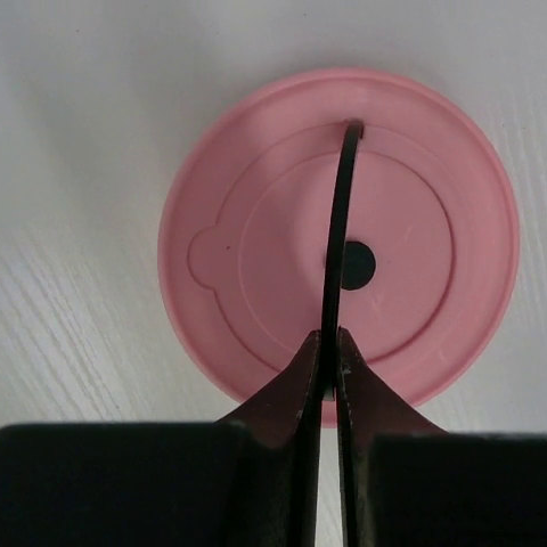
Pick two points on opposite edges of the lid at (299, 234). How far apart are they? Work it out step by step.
Actual span: about 13.0 cm
Edges: (160, 231), (518, 240)
Apparent span = sqrt((518 - 160)^2 + (240 - 231)^2) = 358 px
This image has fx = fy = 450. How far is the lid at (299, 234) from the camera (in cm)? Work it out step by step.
Depth = focal length * actual span / apparent span = 450 * 13.0 / 358 = 16.3 cm
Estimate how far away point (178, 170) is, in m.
0.150
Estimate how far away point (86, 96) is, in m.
0.145
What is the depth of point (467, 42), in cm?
15.6
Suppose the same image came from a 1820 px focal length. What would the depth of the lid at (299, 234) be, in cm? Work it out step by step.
Depth = focal length * actual span / apparent span = 1820 * 13.0 / 358 = 66.1 cm
